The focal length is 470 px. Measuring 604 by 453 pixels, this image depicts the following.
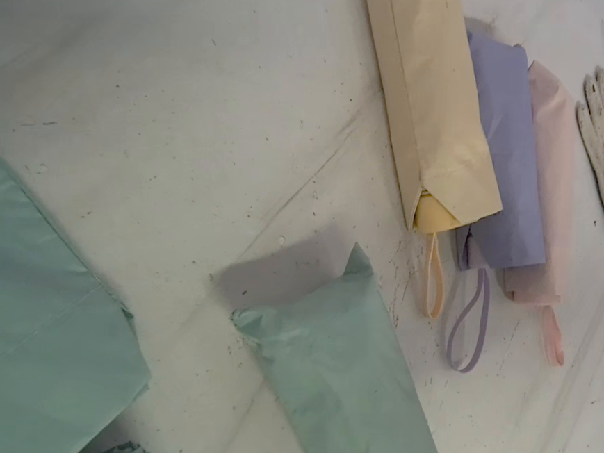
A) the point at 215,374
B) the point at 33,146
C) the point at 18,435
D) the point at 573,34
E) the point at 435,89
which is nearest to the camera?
the point at 18,435

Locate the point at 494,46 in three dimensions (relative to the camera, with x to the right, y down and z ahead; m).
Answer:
(0.141, -0.123, 0.332)

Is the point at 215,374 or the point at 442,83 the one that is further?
the point at 442,83

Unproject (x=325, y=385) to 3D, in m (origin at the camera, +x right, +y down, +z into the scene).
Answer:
(0.012, 0.072, 0.226)

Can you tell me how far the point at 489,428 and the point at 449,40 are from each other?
0.267 m

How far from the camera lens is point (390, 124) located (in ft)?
1.012

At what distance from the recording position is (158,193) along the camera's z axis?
0.239 meters

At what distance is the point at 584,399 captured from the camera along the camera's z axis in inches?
16.46

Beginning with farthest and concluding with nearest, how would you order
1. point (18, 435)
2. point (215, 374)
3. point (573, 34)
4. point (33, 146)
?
point (573, 34) > point (215, 374) > point (33, 146) > point (18, 435)

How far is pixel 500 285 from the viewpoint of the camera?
362 mm

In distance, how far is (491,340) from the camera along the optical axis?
1.141 ft

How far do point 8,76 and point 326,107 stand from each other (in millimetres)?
142

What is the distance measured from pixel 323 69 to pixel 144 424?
0.653 feet

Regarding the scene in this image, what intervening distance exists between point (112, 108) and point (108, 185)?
3.1cm

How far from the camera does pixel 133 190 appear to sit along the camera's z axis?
0.767 ft

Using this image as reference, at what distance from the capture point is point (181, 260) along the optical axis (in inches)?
9.42

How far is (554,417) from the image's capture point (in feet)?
1.265

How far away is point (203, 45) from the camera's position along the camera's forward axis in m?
0.258

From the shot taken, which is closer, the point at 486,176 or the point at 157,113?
the point at 157,113

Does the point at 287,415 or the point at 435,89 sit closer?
the point at 287,415

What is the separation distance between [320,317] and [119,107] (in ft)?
0.396

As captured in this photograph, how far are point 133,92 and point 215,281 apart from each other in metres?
0.085

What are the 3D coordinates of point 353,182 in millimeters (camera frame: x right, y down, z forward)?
(34, -25, 294)
